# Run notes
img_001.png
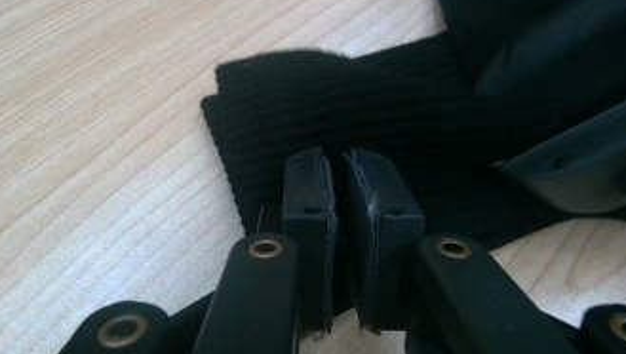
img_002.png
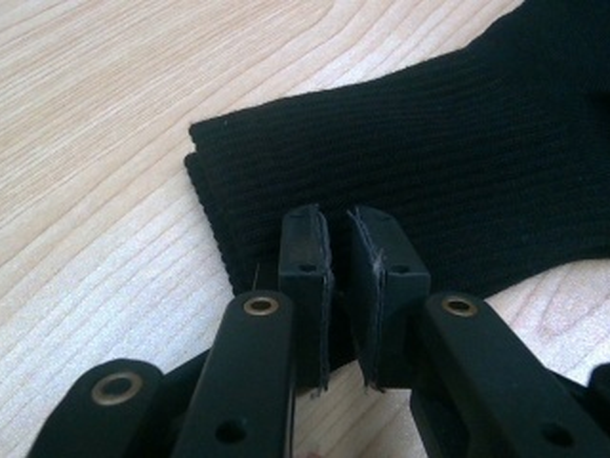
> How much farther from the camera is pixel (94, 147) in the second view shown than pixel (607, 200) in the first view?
5.5 centimetres.
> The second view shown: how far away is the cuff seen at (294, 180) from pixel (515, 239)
5.6 centimetres.
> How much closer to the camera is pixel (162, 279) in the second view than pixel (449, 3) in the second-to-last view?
2.4 centimetres.
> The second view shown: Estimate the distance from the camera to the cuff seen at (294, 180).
10.5 centimetres.
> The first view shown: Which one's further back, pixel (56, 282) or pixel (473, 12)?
Pixel (473, 12).
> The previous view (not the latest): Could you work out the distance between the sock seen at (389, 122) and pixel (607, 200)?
4.9 centimetres.
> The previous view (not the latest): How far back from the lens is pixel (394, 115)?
10.5 centimetres.
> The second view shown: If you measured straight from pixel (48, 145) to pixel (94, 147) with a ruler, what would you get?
1.7 centimetres.
